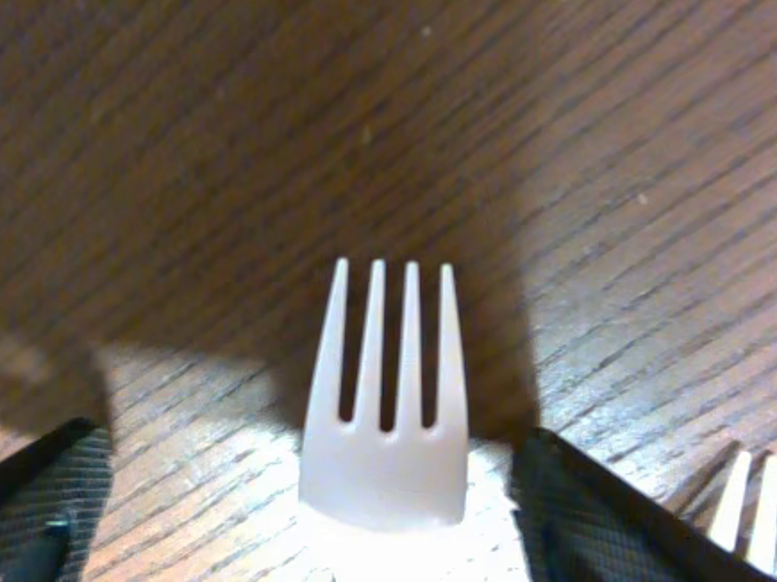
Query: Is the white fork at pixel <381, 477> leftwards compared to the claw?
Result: no
